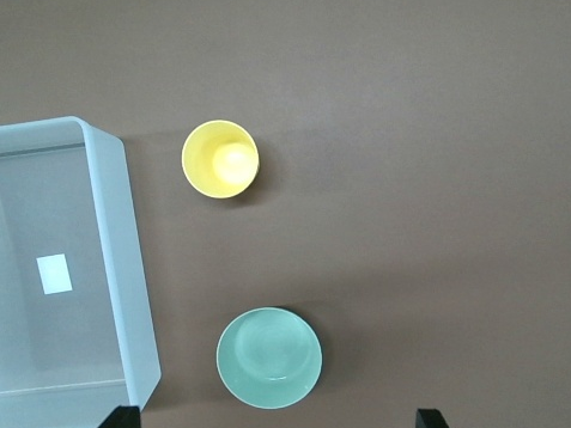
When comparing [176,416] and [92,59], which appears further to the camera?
[176,416]

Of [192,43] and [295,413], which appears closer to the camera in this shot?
[192,43]

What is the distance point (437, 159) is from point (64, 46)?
1.470 ft

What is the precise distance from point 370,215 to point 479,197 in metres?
0.128

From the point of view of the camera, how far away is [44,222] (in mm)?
575

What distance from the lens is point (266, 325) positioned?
22.26 inches

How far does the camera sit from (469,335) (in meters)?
0.547

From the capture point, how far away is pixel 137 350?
1.665ft

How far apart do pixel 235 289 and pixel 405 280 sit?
0.206m

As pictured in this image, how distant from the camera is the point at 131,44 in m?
0.548

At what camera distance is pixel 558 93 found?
1.681 feet

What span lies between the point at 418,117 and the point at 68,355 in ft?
1.705

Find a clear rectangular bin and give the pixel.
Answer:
(127,260)

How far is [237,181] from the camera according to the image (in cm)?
55.3

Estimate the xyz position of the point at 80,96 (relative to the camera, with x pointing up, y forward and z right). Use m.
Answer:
(0.136, 0.558, -0.237)

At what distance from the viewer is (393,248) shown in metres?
0.545

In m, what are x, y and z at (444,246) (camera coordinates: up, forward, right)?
(-0.039, 0.539, 0.189)

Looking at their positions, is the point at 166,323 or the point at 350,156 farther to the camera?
the point at 166,323
